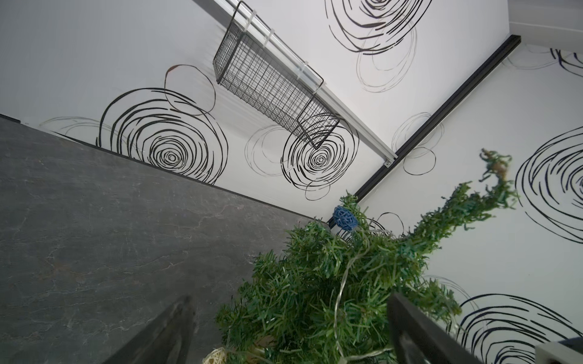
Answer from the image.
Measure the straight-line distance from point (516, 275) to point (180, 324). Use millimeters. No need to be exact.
~840 mm

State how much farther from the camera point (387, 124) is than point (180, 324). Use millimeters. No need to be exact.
~697 mm

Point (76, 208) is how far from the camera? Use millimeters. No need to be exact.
~365 mm

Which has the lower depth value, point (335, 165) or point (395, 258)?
point (395, 258)

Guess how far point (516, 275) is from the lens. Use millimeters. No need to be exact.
~558 mm

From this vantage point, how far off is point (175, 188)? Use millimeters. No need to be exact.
~545 mm

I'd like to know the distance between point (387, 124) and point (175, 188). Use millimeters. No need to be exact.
~757 mm

